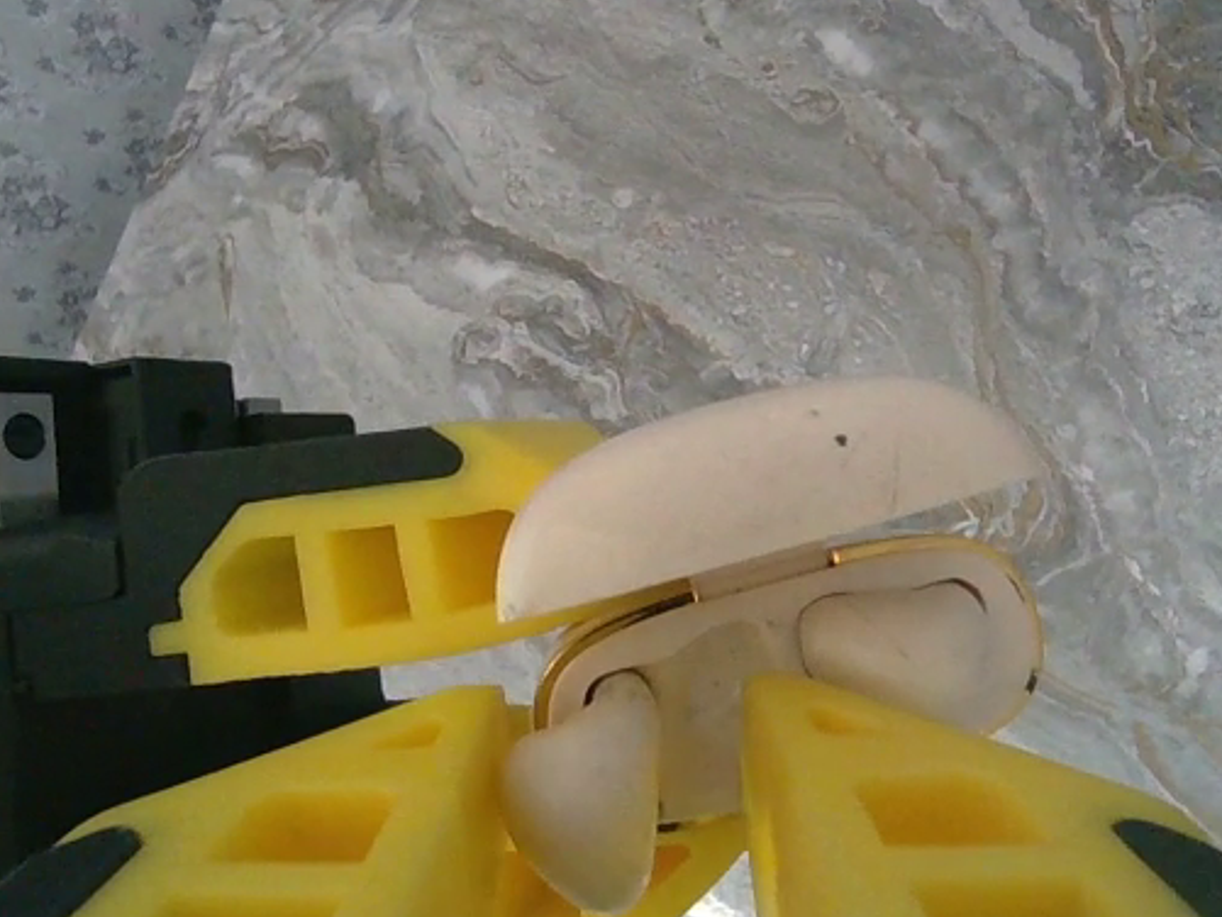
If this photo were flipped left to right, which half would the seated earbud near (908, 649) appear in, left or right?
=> left
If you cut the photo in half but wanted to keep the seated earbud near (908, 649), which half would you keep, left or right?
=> right
